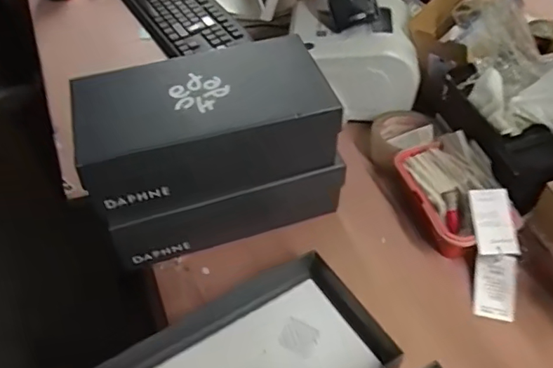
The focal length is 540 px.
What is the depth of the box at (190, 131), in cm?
66.7
